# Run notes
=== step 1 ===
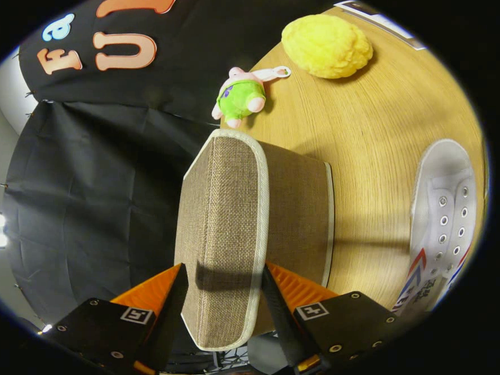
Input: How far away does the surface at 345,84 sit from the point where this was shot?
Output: About 24.2 centimeters from the camera.
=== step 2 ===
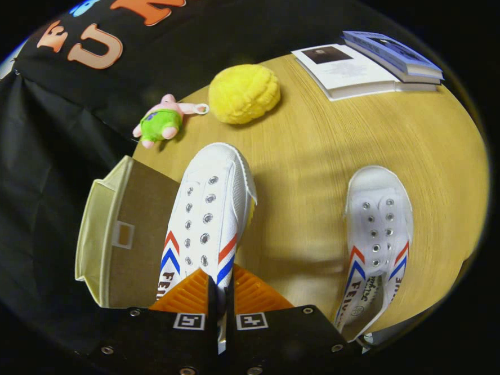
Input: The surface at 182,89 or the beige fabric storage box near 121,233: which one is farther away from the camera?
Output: The surface at 182,89, by depth.
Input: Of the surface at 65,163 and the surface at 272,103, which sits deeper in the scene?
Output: That's the surface at 65,163.
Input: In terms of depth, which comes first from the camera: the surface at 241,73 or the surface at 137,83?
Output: It's the surface at 241,73.
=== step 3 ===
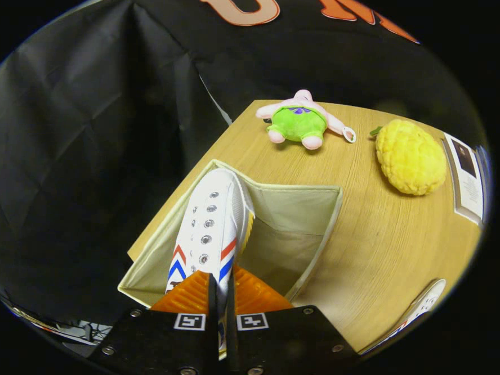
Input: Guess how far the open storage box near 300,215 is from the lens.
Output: Close to 26.7 centimeters.
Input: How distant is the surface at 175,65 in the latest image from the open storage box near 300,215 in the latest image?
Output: Somewhere around 103.8 centimeters.
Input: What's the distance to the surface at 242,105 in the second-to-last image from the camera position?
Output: 30.9 centimeters from the camera.
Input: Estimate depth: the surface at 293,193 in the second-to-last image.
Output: Looks like 27.4 centimeters.
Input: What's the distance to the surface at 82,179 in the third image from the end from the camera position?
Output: Somewhere near 71.2 centimeters.
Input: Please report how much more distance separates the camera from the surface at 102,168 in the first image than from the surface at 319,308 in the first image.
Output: Roughly 72.6 centimeters farther from the camera.
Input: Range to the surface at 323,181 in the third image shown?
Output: Roughly 40.7 centimeters from the viewpoint.
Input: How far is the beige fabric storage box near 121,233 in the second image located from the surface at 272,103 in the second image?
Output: Close to 36.1 centimeters.
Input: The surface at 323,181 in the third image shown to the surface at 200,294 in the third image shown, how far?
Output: Approximately 38.5 centimeters.
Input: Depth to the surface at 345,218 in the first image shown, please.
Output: 23.9 centimeters or so.
